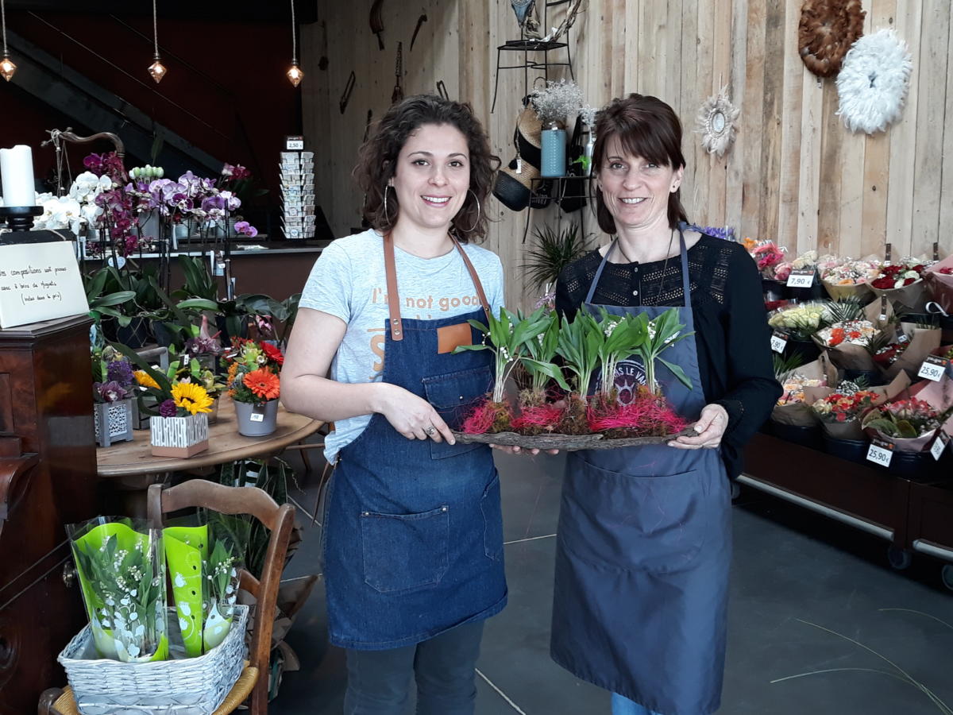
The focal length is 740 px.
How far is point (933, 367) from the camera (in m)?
3.47
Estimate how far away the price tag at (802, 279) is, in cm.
433.0
